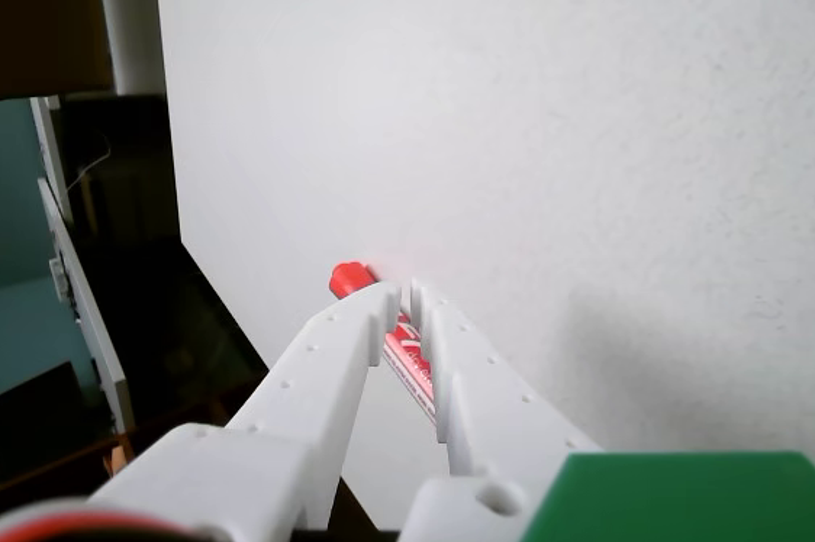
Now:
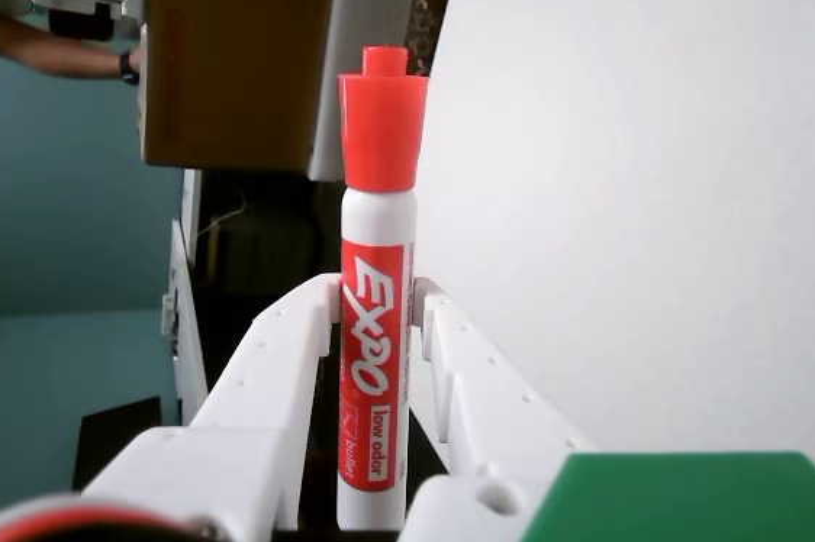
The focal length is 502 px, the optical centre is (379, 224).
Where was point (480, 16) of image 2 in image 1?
out of view
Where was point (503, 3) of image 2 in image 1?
out of view
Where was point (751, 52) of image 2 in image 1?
out of view
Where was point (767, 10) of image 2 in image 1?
out of view
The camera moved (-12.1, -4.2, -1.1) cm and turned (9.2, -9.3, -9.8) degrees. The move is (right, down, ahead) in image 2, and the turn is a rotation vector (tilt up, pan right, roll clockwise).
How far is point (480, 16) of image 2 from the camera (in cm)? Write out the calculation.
In image 1: out of view, so can't triangulate
Estimated depth ≈ 35.1 cm
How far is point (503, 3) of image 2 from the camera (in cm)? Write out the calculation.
In image 1: out of view, so can't triangulate
Estimated depth ≈ 32.8 cm
